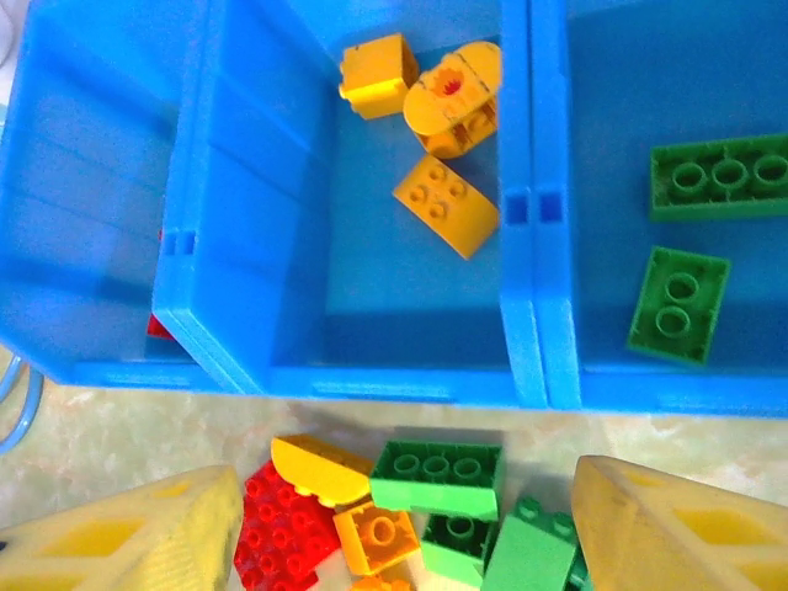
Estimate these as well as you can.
1. To move the outermost green brick at pixel (674, 323) closer to the middle of the picture, which way would it have to go, right or left?
left
2. If the orange block at pixel (378, 538) and the outermost green brick at pixel (674, 323) traded places, would the orange block at pixel (378, 538) end up to the right or left of the outermost green brick at pixel (674, 323)?
right
